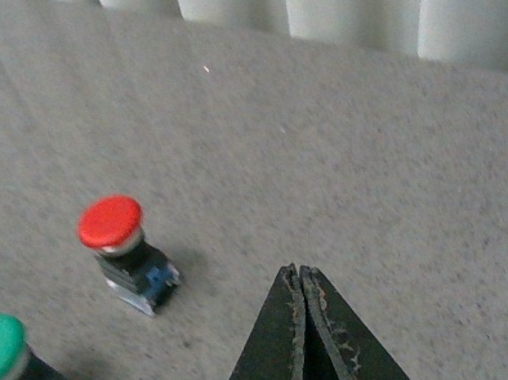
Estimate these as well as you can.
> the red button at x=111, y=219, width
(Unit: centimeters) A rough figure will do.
around 4 cm
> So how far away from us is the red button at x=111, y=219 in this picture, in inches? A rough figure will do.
around 11 in
